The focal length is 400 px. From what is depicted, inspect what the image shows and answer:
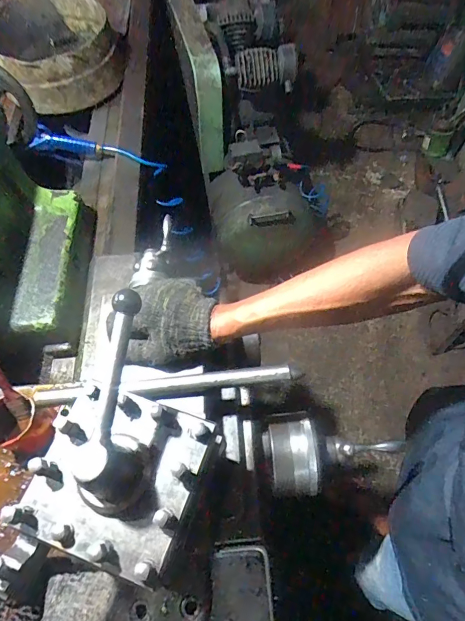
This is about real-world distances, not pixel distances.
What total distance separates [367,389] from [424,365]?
0.22 meters

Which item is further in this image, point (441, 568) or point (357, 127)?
point (357, 127)

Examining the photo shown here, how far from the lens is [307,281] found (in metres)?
0.43

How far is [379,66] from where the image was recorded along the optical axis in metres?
1.77

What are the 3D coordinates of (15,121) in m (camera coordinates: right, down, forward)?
(-0.367, -0.319, 0.687)

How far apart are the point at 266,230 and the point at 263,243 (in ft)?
0.24

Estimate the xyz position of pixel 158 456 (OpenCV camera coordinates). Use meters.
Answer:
(-0.066, 0.131, 0.363)

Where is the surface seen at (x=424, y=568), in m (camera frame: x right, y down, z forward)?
(0.247, 0.333, 0.511)

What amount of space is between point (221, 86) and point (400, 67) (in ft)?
3.77

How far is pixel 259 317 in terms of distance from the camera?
0.44 m

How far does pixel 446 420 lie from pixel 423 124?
203.6cm

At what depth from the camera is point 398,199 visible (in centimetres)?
177.0

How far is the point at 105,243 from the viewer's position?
80.0 centimetres

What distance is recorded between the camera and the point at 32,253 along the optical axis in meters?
0.70

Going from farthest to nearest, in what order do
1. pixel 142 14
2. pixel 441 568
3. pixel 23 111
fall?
pixel 142 14
pixel 23 111
pixel 441 568

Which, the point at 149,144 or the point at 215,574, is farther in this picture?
the point at 149,144

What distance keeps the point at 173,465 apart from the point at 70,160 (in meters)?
0.77

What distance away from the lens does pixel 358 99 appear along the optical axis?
6.602 ft

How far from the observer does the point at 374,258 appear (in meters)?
0.38

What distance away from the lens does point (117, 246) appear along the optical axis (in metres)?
0.81

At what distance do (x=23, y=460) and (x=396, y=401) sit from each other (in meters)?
1.23

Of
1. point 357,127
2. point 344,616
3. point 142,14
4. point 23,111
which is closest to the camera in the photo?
point 23,111

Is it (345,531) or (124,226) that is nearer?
(124,226)
